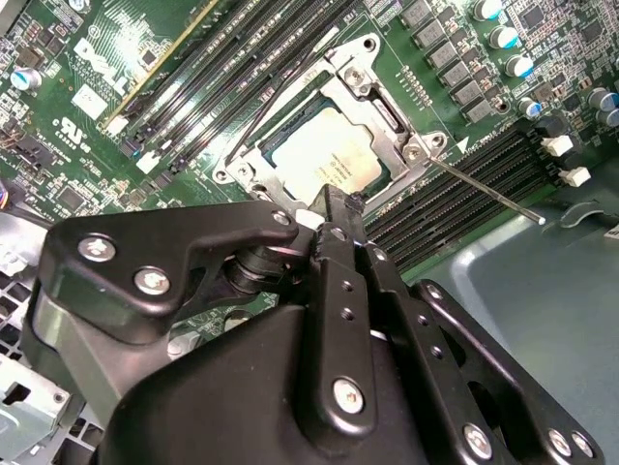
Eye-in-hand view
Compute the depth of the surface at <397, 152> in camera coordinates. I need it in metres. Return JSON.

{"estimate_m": 0.185}

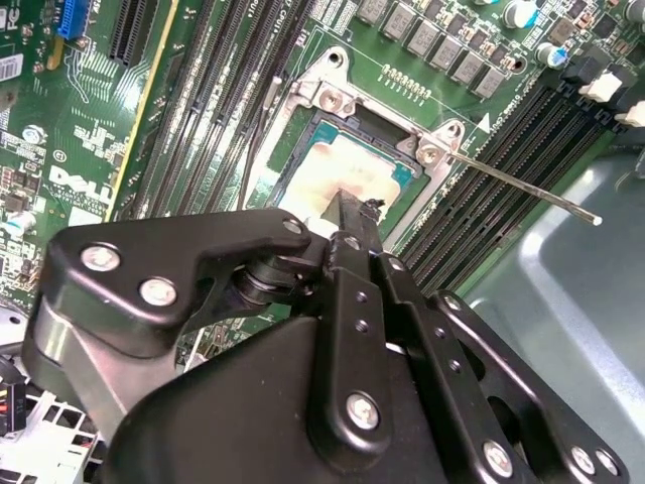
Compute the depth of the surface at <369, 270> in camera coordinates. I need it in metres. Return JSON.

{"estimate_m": 0.113}

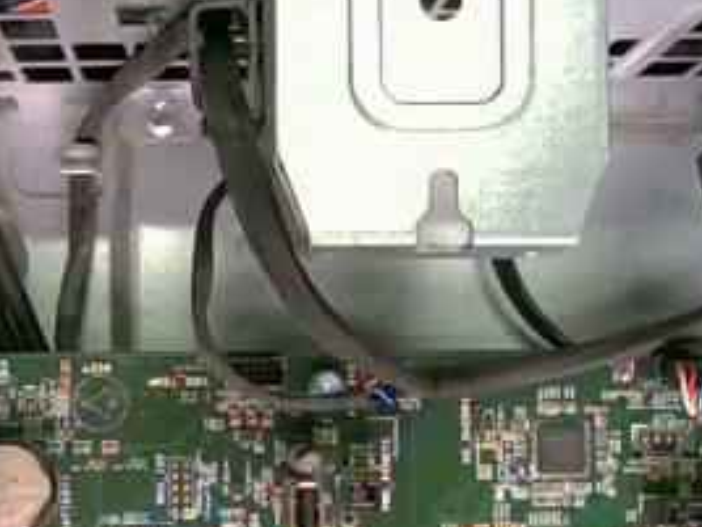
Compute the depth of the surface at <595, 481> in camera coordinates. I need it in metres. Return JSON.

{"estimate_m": 0.236}

